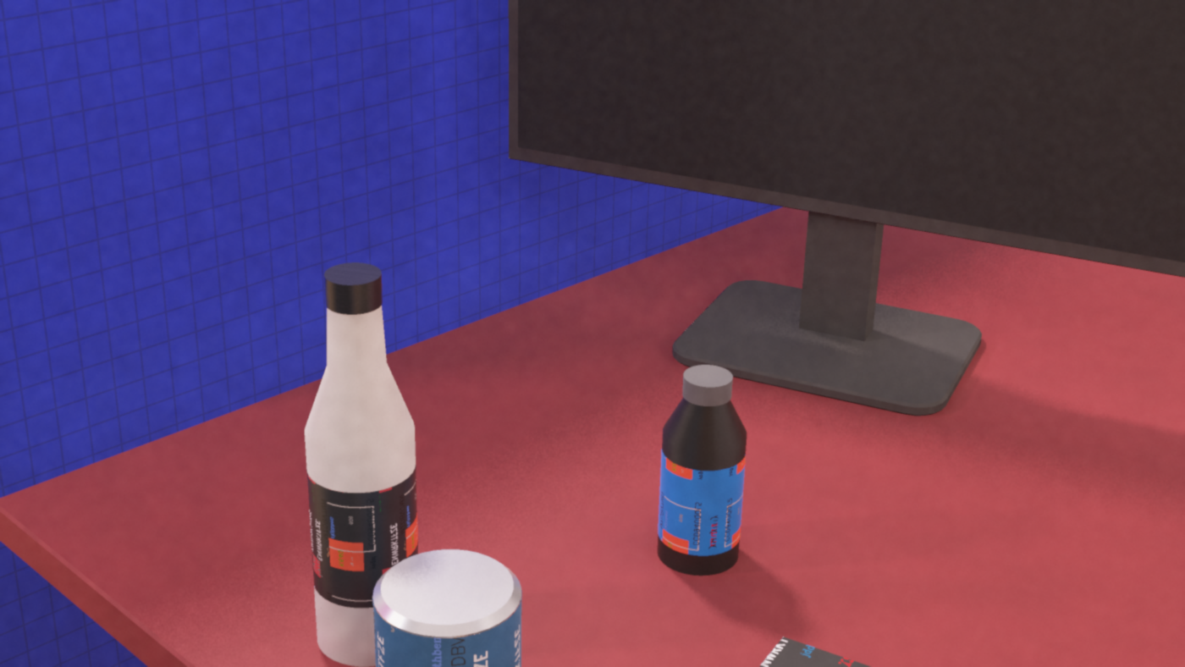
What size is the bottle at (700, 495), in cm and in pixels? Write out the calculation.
Actual size ≈ 13.4 cm
Endpoints: (695, 575), (709, 365)
Size in the image = √((709 - 695)² + (575 - 365)²) = 210 px
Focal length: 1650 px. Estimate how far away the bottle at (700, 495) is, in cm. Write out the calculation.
Distance = focal length × actual size / size in the image = 1650 × 13.4 / 210 = 105.3 cm
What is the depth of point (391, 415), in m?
0.887
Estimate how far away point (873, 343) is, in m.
1.317
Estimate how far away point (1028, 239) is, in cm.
122.0
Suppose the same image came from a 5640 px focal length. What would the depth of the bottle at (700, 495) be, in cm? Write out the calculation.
Distance = focal length × actual size / size in the image = 5640 × 13.4 / 210 = 359.9 cm
